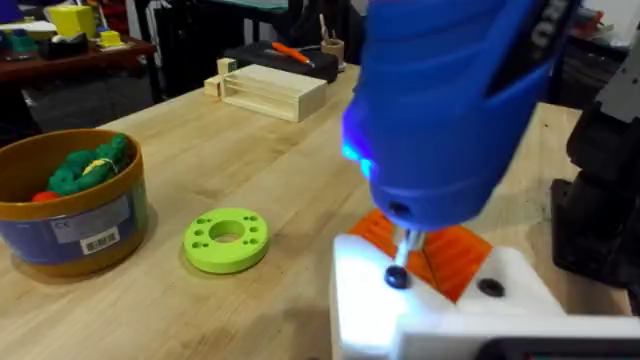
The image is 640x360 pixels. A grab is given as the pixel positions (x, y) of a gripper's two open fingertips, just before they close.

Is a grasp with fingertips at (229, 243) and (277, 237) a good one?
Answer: Yes

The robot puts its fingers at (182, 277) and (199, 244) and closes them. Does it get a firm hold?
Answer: No

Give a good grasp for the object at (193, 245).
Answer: [[226, 240], [271, 269]]

